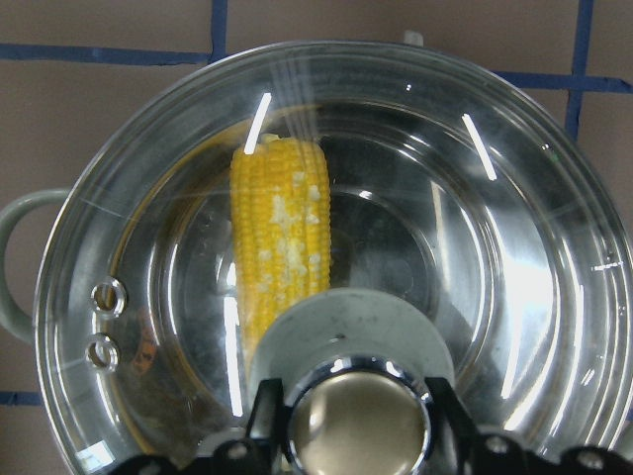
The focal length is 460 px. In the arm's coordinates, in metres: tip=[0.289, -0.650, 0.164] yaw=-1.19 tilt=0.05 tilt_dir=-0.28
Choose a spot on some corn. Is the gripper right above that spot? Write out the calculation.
Corn: pixel (280, 183)
Going straight down, the gripper lands at: (352, 403)
Gap right in the picture ~ -0.026 m
Gap up in the picture ~ 0.080 m
Picture right, in the arm's axes = (cos(yaw), sin(yaw)) = (cos(-1.19), sin(-1.19)) = (0.372, -0.928)
Picture up, in the arm's axes = (-sin(yaw), cos(yaw)) = (0.928, 0.372)
Move = gap right * picture right + gap up * picture up = -0.026 * (0.372, -0.928) + 0.080 * (0.928, 0.372) = (0.065, 0.054) m
Goal = tip + move = (0.289, -0.650) + (0.065, 0.054) = (0.354, -0.596) m
Distance to move = sqrt(0.065**2 + 0.054**2) = 0.085 m
Lined up (within 0.02 m)? 0.085 >= 0.02, so no
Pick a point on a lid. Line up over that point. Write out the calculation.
Lid: pixel (471, 213)
Going straight down, the gripper lands at: (352, 403)
Gap right in the picture ~ 0.078 m
Gap up in the picture ~ 0.063 m
Picture right, in the arm's axes = (cos(yaw), sin(yaw)) = (cos(-1.19), sin(-1.19)) = (0.372, -0.928)
Picture up, in the arm's axes = (-sin(yaw), cos(yaw)) = (0.928, 0.372)
Move = gap right * picture right + gap up * picture up = 0.078 * (0.372, -0.928) + 0.063 * (0.928, 0.372) = (0.087, -0.049) m
Goal = tip + move = (0.289, -0.650) + (0.087, -0.049) = (0.376, -0.699) m
Distance to move = sqrt(0.087**2 + (-0.049)**2) = 0.100 m
Lined up before moving (within 0.02 m)? 0.100 >= 0.02, so no
